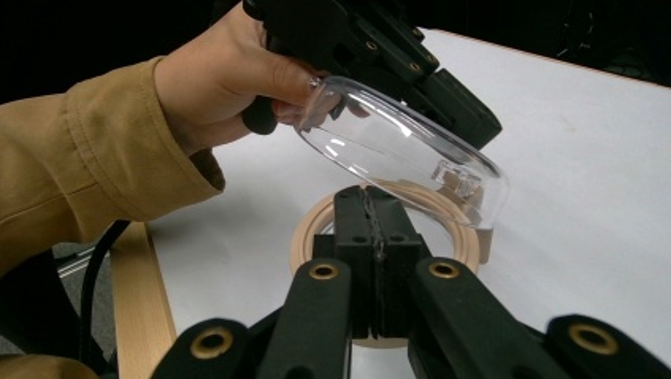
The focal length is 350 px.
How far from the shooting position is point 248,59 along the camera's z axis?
0.169 m

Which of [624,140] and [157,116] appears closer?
[157,116]

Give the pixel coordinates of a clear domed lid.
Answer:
(400, 146)

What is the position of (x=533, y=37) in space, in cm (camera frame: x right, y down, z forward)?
(81.3, -62.5, 141.0)

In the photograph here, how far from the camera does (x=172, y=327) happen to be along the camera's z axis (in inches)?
9.35

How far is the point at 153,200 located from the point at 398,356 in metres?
0.186

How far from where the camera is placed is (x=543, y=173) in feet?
0.944

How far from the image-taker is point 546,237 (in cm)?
24.2

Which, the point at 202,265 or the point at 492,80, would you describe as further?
the point at 492,80

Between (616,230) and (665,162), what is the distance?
0.093 meters

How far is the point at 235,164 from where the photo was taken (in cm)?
36.8

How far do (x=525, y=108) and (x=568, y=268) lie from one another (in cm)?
20.1

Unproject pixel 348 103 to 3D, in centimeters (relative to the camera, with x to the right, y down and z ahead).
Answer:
(0.5, -3.1, 12.5)

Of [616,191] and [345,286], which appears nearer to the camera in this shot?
[345,286]

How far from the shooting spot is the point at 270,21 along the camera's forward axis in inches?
5.95

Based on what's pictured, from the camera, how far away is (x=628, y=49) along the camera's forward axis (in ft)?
4.678

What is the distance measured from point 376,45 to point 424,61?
31 millimetres

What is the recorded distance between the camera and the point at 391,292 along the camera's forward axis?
77mm
